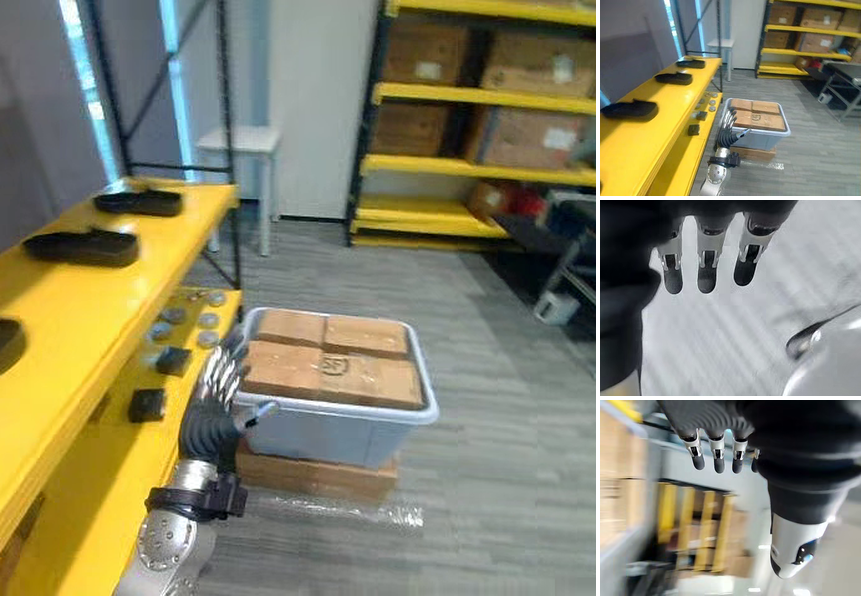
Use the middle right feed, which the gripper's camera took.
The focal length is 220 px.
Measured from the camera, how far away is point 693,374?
1.929 feet

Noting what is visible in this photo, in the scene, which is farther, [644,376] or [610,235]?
[644,376]

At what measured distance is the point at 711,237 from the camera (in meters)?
0.134

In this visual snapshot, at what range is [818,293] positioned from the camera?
1.841 feet

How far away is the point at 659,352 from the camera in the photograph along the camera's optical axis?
2.048 ft

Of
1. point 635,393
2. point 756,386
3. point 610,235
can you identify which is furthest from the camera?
point 756,386

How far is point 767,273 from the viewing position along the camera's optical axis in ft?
1.956

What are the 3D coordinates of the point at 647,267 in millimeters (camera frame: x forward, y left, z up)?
(60, 23, 8)

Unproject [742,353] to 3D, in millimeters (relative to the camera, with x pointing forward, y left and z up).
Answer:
(570, -28, -141)

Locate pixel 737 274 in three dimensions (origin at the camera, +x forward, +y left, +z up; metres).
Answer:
(0.180, -0.005, 0.018)

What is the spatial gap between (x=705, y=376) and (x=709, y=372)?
0.058 ft

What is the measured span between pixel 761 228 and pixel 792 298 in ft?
1.563

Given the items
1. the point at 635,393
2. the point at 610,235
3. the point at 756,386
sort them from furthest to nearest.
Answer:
the point at 756,386 > the point at 635,393 > the point at 610,235

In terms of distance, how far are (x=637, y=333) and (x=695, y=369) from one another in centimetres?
56.1

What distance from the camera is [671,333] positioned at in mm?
625

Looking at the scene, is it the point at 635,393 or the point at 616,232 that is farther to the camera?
the point at 635,393

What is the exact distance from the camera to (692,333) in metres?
0.611

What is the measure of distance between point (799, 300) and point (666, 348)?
37.3 cm

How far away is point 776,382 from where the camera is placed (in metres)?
0.539

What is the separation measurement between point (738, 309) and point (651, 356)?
0.296 meters

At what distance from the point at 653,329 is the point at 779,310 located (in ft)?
1.173

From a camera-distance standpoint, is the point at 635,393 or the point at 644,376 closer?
the point at 635,393

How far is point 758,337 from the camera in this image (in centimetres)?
57.0
